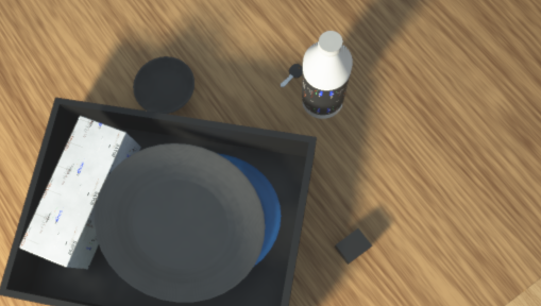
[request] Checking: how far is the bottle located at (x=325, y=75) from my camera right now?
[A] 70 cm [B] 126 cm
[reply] A
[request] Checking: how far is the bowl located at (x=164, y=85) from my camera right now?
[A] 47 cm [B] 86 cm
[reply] B
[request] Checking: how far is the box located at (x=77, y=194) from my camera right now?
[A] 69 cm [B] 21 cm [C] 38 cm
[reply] A
